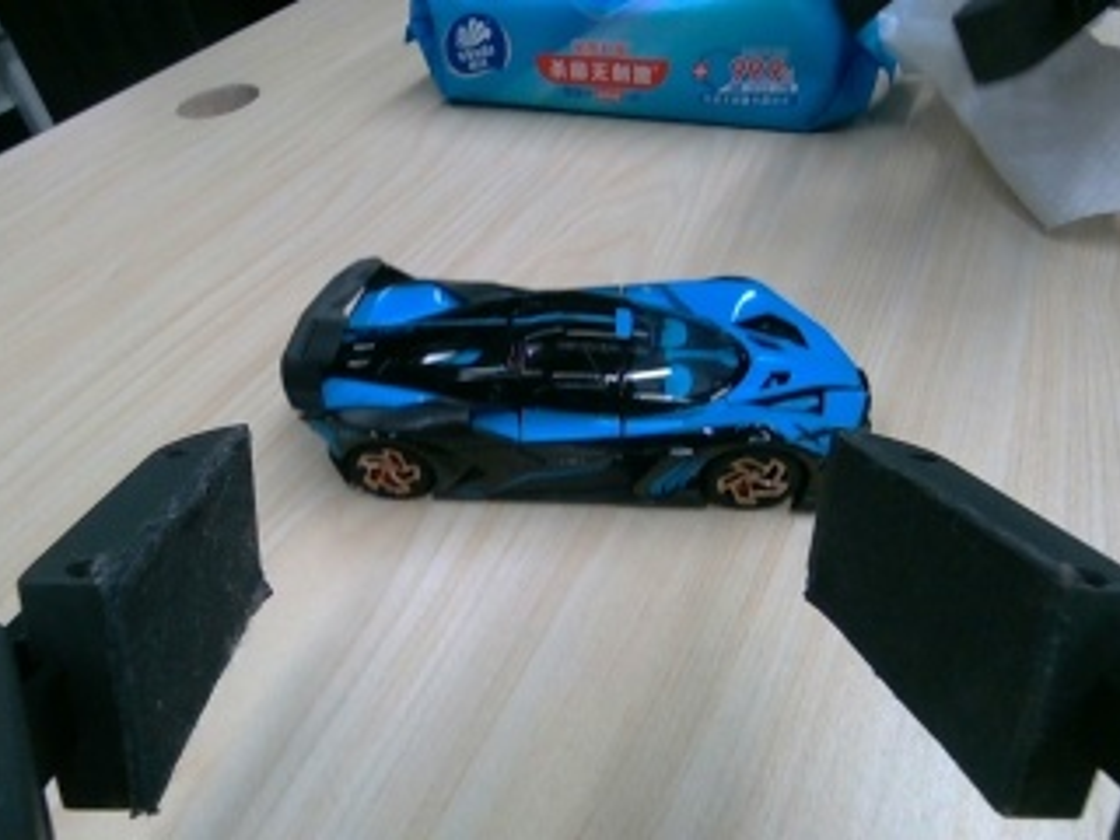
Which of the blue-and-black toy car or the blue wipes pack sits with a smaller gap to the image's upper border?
the blue wipes pack
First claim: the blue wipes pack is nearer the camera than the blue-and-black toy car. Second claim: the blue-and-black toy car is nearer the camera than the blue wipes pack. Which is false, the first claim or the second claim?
the first claim
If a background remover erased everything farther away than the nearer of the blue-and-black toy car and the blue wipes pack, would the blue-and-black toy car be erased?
no
